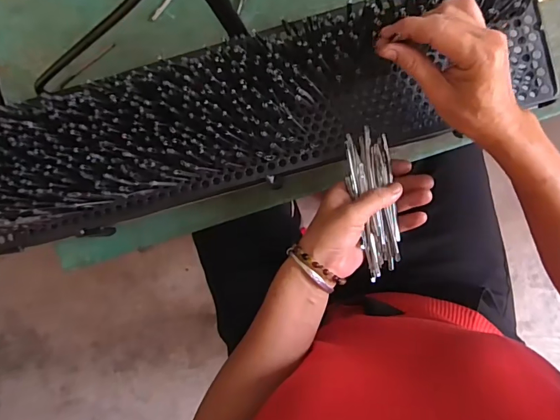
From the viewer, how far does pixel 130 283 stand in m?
1.229

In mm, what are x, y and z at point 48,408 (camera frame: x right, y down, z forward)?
(-673, 582, 1286)

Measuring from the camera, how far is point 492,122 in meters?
0.312

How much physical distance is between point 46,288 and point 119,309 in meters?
0.193

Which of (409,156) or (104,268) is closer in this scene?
(409,156)

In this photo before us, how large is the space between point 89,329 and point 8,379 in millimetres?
345

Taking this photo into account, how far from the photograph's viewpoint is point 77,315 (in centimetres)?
121.9

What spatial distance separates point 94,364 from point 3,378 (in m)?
0.344

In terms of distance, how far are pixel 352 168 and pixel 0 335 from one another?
1312mm

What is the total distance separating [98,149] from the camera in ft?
1.297

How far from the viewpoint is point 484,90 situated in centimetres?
29.4

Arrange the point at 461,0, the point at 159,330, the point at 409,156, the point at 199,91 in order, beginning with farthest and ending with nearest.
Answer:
1. the point at 159,330
2. the point at 409,156
3. the point at 199,91
4. the point at 461,0

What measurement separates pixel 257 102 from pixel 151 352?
3.376ft

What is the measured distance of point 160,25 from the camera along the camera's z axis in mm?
511

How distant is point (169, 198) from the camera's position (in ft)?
1.442

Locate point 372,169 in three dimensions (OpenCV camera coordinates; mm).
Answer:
(92, -41, 398)

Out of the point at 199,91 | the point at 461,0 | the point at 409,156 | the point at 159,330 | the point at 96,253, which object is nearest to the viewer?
the point at 461,0

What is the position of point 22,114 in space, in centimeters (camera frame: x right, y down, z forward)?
(-24.6, -9.3, 41.8)

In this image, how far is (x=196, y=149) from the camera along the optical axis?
0.385 meters

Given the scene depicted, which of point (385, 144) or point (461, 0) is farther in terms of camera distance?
point (385, 144)

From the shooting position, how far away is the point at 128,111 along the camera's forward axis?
15.40 inches

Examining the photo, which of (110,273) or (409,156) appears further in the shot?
(110,273)

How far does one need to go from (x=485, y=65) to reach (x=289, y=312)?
0.873 feet
